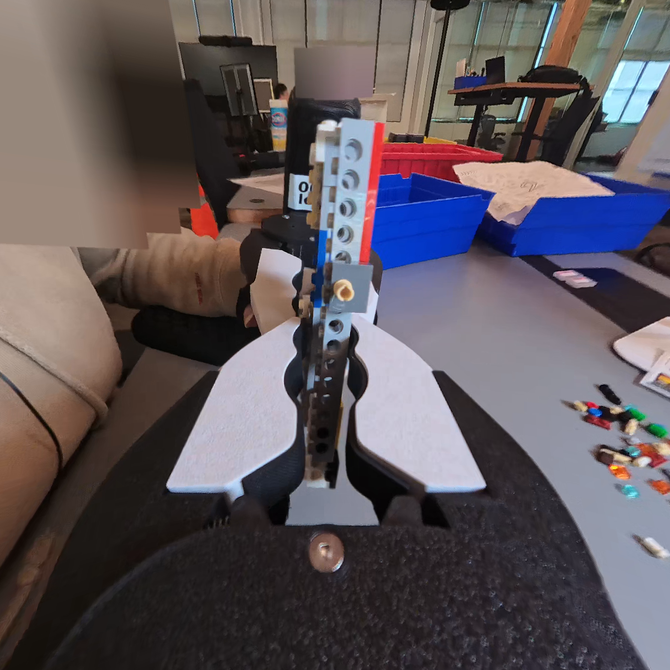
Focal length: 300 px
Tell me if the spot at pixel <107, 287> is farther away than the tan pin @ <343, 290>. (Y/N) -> Y.
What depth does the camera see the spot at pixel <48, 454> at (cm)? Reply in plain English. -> The distance from the camera to the spot at pixel <48, 454> is 17.8 centimeters.
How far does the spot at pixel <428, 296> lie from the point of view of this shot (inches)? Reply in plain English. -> From the lens, the spot at pixel <428, 296> is about 16.8 inches away.
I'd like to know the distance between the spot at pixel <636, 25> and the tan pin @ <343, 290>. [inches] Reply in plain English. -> The Euclidean distance from the spot at pixel <636, 25> to the tan pin @ <343, 290> measures 272.9 inches.
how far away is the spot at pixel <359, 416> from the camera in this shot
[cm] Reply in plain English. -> The spot at pixel <359, 416> appears at a camera distance of 7.9 centimeters.
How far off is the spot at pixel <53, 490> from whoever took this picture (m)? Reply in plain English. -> The spot at pixel <53, 490> lies at roughly 0.193 meters from the camera.
